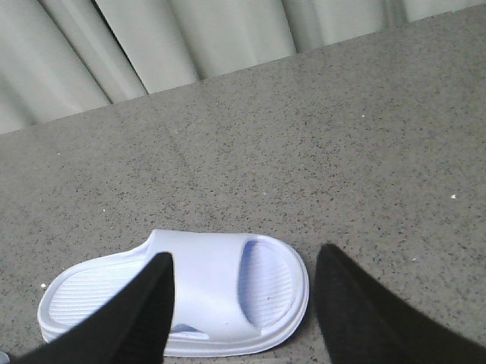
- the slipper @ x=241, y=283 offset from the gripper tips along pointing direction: 13.6 centimeters
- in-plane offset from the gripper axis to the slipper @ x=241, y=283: left 0.2 centimeters, down 10.6 centimeters
